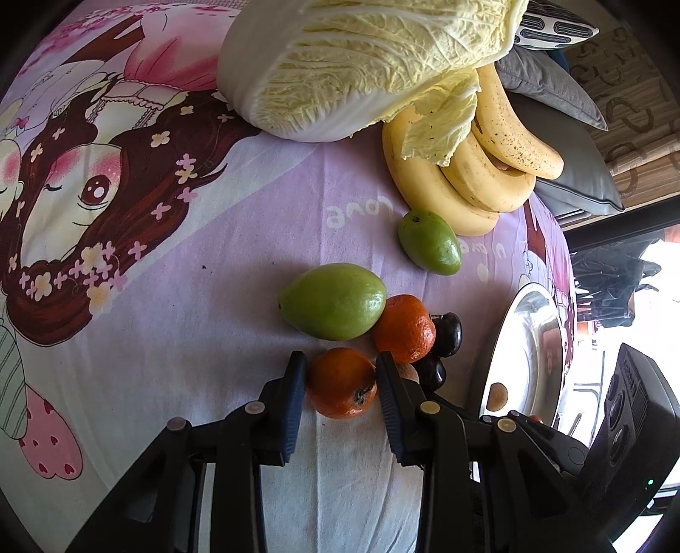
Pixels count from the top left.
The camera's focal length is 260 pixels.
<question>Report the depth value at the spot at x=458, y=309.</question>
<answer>19.7 cm</answer>
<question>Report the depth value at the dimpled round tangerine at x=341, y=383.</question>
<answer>11.5 cm</answer>
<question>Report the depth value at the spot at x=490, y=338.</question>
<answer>21.3 cm</answer>
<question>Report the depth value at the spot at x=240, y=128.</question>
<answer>13.7 cm</answer>
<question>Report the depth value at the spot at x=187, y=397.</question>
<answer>10.7 cm</answer>
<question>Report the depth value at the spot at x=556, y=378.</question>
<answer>25.3 cm</answer>
